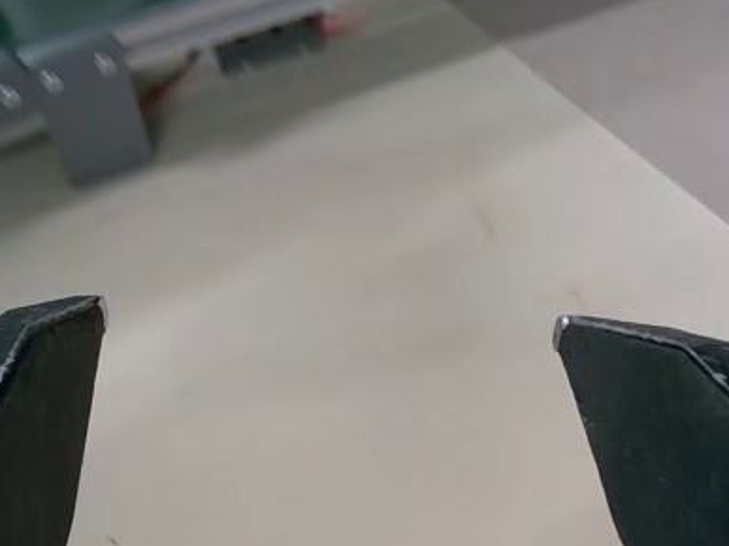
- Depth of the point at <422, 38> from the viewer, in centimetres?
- about 41.8 centimetres
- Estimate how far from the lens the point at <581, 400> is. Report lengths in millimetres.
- about 103 millimetres
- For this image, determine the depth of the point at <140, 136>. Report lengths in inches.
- about 13.5 inches
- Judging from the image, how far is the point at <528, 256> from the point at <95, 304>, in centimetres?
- about 22.0 centimetres
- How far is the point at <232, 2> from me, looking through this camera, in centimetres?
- about 33.4 centimetres
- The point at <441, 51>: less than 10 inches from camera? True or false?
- false
